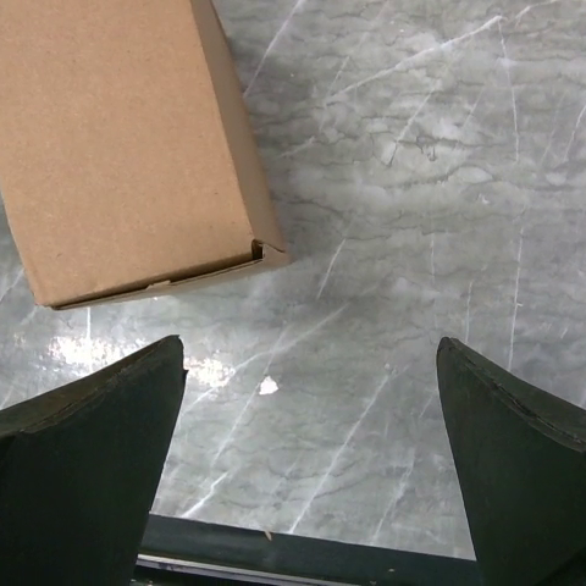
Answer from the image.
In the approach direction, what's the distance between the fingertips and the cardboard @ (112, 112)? 3.3 cm
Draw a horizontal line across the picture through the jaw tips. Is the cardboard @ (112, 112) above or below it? above
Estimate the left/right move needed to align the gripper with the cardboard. 5.1 cm left
